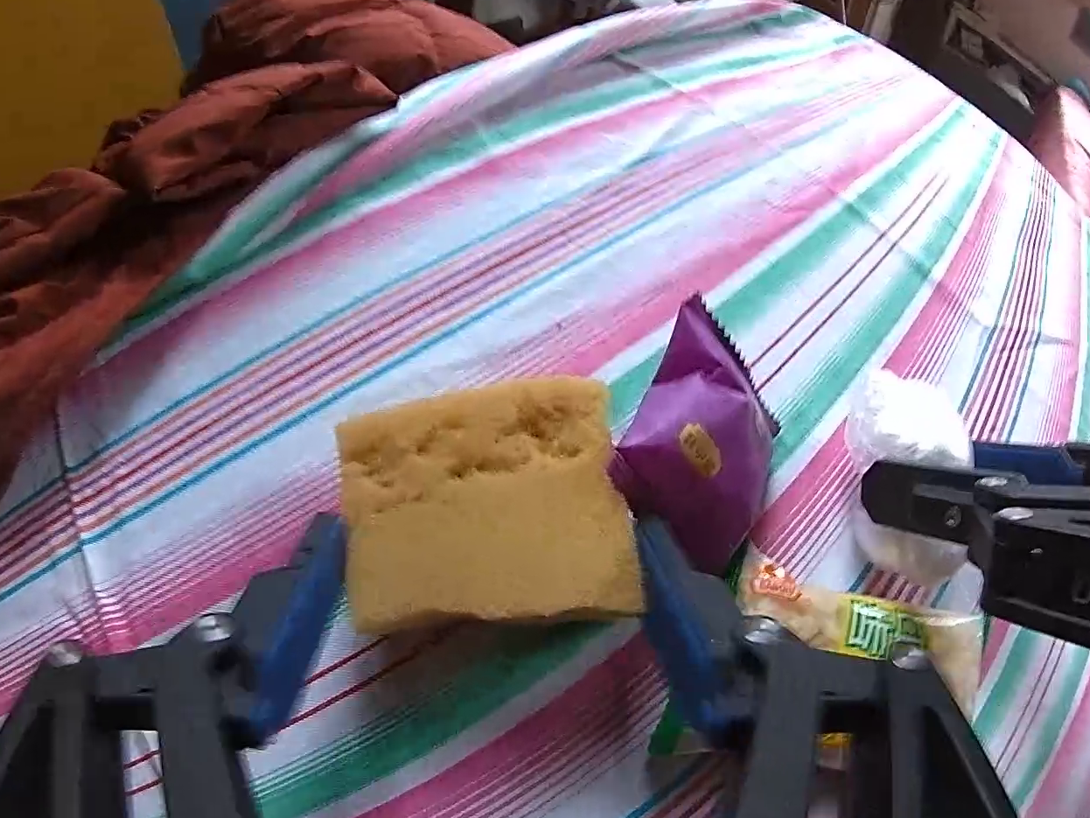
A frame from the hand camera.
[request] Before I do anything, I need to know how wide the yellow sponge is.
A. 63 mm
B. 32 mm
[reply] A. 63 mm
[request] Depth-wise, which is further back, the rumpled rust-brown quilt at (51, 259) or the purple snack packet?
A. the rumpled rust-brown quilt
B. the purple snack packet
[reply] A. the rumpled rust-brown quilt
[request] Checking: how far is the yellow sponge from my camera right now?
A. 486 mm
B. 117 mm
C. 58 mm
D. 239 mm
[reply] B. 117 mm
